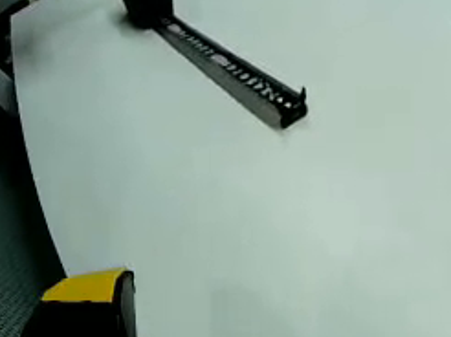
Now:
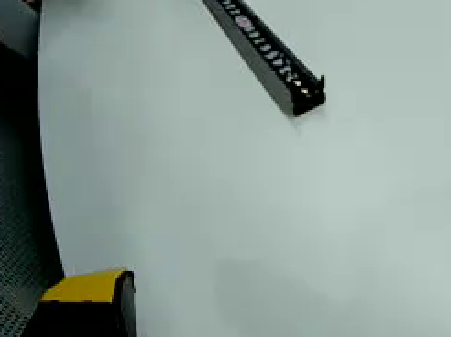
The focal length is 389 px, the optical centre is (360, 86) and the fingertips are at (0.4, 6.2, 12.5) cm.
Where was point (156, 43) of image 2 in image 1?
[135, 86]
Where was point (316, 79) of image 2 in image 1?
[297, 93]
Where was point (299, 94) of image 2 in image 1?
[284, 108]
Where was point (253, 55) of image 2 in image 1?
[234, 85]
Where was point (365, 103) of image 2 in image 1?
[343, 112]
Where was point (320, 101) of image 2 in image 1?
[303, 112]
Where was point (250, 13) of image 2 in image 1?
[223, 51]
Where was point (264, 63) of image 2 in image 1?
[246, 89]
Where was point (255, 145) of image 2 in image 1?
[244, 160]
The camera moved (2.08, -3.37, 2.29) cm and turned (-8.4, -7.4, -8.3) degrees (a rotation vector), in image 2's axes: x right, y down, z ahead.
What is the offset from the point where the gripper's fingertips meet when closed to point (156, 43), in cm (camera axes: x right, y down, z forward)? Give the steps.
Match in image 1: (135, 86)
Lens distortion: too large to triangulate
Estimated depth ≈ 29.7 cm
Right of the camera ≈ -17.3 cm
Down from the camera ≈ -3.7 cm
From the fingertips = (right, down, depth) − fingertips = (-17.3, -3.7, 29.7) − (0.4, 6.2, 12.5) = (-17.7, -9.9, 17.2) cm
Between the fingers? no
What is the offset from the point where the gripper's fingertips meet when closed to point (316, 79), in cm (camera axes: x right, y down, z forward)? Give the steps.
Match in image 1: (297, 93)
Lens distortion: small
Corrected for the turn = (297, 93) rotated by (8.4, 7.4, 8.3) degrees = (351, 31)
Disparity in y = 31 − 79 = -48 px
Pixels from centre = 31 − 86 = -55 px
Depth = (focal length × move down − pixels from centre × move ahead) / disparity = (389 × (-3.37) − (-55) × 2.29) / (-48) = (-1310.93 − (-125.95)) / (-48) = -1184.98 / (-48) = 24.7 cm
Right of the camera = (x − centre x) × depth / focal length = (316 − 360) × 24.7 / 389 = -2.8 cm
Down from the camera = (y − centre y) × depth / focal length = (79 − 86) × 24.7 / 389 = -0.4 cm
From the fingertips = (right, down, depth) − fingertips = (-2.8, -0.4, 24.7) − (0.4, 6.2, 12.5) = (-3.2, -6.6, 12.2) cm
Between the fingers? no
